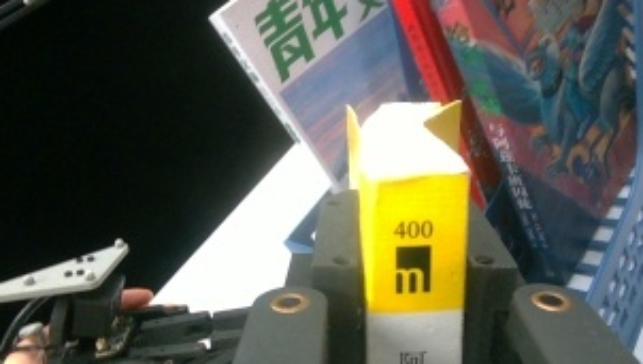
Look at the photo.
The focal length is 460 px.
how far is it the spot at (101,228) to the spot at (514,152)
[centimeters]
roughly 129.3 cm

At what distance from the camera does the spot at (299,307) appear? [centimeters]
Estimated at 7.0 cm.

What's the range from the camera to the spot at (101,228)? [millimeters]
The camera is 1325 mm from the spot at (101,228).

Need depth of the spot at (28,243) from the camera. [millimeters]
Somewhere near 1209 mm.

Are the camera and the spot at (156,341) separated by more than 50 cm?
No.

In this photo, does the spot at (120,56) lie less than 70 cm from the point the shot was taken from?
No.

